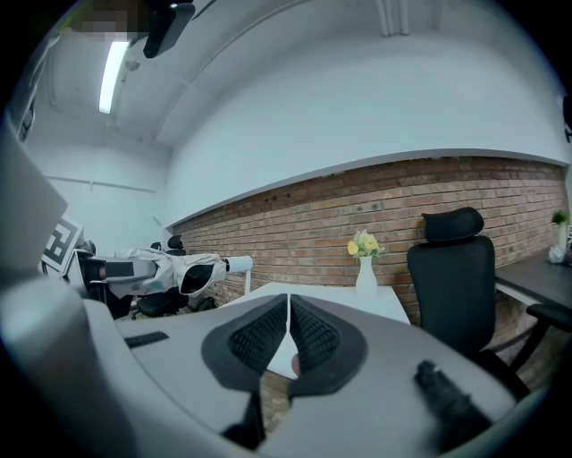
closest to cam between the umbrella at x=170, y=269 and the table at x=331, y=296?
the umbrella
